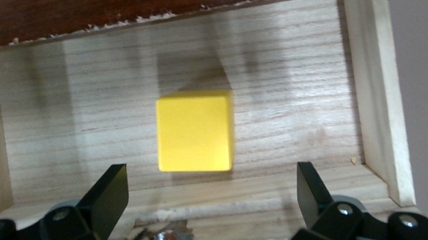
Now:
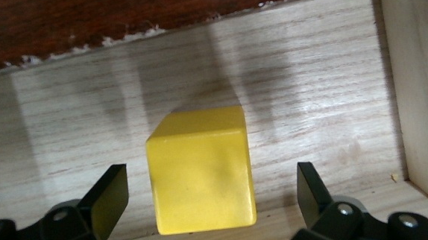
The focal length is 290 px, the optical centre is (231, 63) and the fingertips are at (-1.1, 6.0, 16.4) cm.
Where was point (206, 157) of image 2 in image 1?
[198, 115]
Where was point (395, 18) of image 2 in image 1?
[353, 29]
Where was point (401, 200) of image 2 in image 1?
[352, 175]
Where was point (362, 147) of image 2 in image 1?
[327, 133]
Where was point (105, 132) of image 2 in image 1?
[127, 101]
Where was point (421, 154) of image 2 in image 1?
[371, 139]
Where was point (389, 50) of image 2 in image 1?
[351, 55]
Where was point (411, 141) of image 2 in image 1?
[365, 130]
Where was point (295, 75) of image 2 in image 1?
[275, 69]
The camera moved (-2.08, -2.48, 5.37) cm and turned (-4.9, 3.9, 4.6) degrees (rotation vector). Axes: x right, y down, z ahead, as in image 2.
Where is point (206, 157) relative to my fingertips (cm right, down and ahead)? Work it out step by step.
In image 1: (198, 115)
Lens distortion: small
Without the rotation = (198, 115) rotated by (4.9, -3.9, -4.6) degrees = (182, 93)
Disparity in y = 93 - 157 = -64 px
Pixels from centre = 93 - 63 = 30 px
Depth = (focal length * move down - pixels from centre * move ahead) / disparity = (290 * (-2.48) - 30 * 5.37) / (-64) = (-719.2 - 161.1) / (-64) = -880.3 / (-64) = 13.8 cm
Right of the camera = (x - centre x) * depth / focal length = (206 - 231) * 13.8 / 290 = -1.2 cm
Down from the camera = (y - centre y) * depth / focal length = (157 - 63) * 13.8 / 290 = 4.5 cm
Offset = (right, down, depth) - fingertips = (-1.2, 4.5, 13.8) - (-1.1, 6.0, 16.4) = (-0.1, -1.5, -2.6) cm
Between the fingers? maybe
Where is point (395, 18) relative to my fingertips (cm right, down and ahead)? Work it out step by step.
In image 1: (353, 29)
Lens distortion: small
Without the rotation = (353, 29) rotated by (4.9, -3.9, -4.6) degrees = (328, -4)
Disparity in x = 328 - 395 = -67 px
Pixels from centre = 328 - 231 = 97 px
Depth = (focal length * move right - pixels from centre * move ahead) / disparity = (290 * (-2.08) - 97 * 5.37) / (-67) = (-603.2 - 520.89) / (-67) = -1124.09 / (-67) = 16.8 cm
Right of the camera ≈ 9.7 cm
Down from the camera ≈ -2.6 cm
Offset = (right, down, depth) - fingertips = (9.7, -2.6, 16.8) - (-1.1, 6.0, 16.4) = (10.8, -8.6, 0.4) cm
Between the fingers? no
